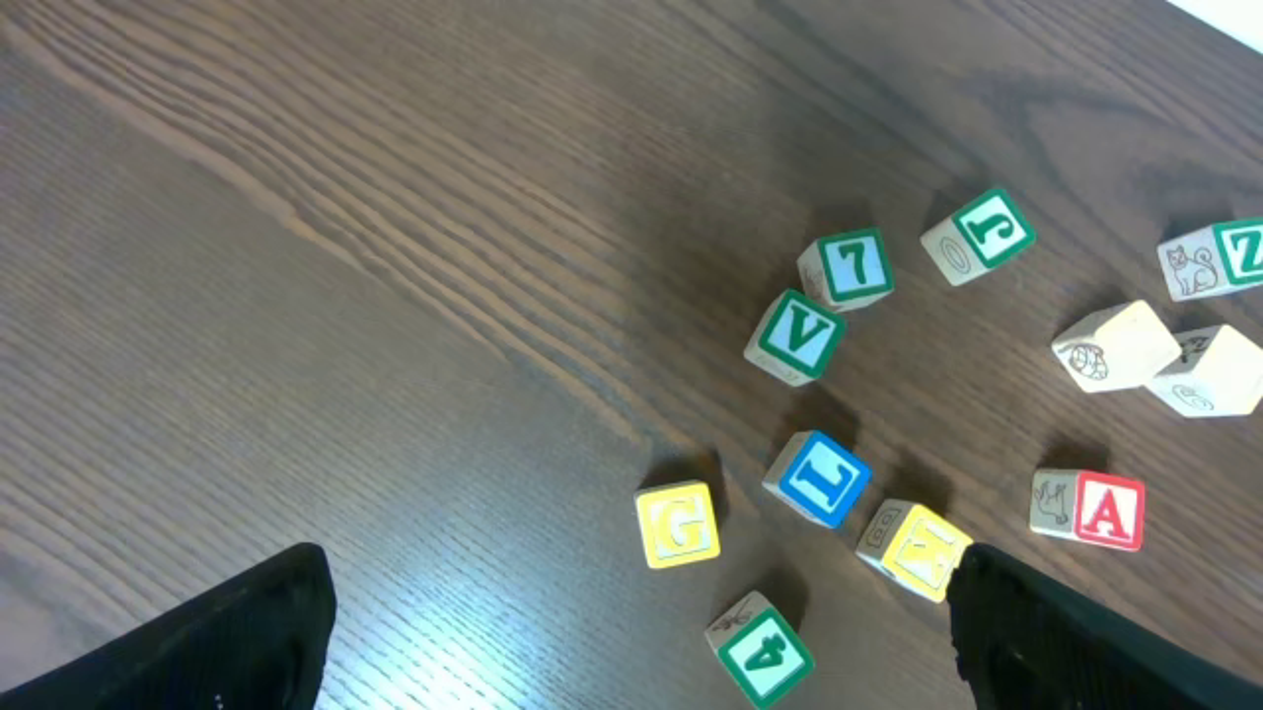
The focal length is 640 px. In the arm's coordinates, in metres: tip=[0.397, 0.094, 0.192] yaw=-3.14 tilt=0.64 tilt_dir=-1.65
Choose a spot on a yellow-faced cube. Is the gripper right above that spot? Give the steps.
Yellow-faced cube: pixel (673, 505)
Going straight down, the gripper lands at: (606, 507)
Error right in the image ≈ 0.027 m
Error up in the image ≈ 0.003 m
Image right, in the arm's axes = (cos(yaw), sin(yaw)) = (cos(-3.14), sin(-3.14)) = (-1.000, -0.002)
Image up, in the arm's axes = (-sin(yaw), cos(yaw)) = (0.002, -1.000)
Move = error right × image right + error up × image up = 0.027 × (-1.000, -0.002) + 0.003 × (0.002, -1.000) = (-0.027, -0.003) m
Goal = tip + move = (0.397, 0.094) + (-0.027, -0.003) = (0.370, 0.091) m
Distance to move = √((-0.027)² + (-0.003)²) = 0.027 m
Lined up (within 0.02 m)? 0.027 ≥ 0.02, so no
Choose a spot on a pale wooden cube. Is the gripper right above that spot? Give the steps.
Pale wooden cube: pixel (1208, 383)
Going straight down, the gripper lands at: (606, 507)
Error right in the image ≈ 0.263 m
Error up in the image ≈ 0.058 m
Image right, in the arm's axes = (cos(yaw), sin(yaw)) = (cos(-3.14), sin(-3.14)) = (-1.000, -0.002)
Image up, in the arm's axes = (-sin(yaw), cos(yaw)) = (0.002, -1.000)
Move = error right × image right + error up × image up = 0.263 × (-1.000, -0.002) + 0.058 × (0.002, -1.000) = (-0.263, -0.059) m
Goal = tip + move = (0.397, 0.094) + (-0.263, -0.059) = (0.134, 0.035) m
Distance to move = √((-0.263)² + (-0.059)²) = 0.270 m
Lined up (within 0.02 m)? 0.270 ≥ 0.02, so no
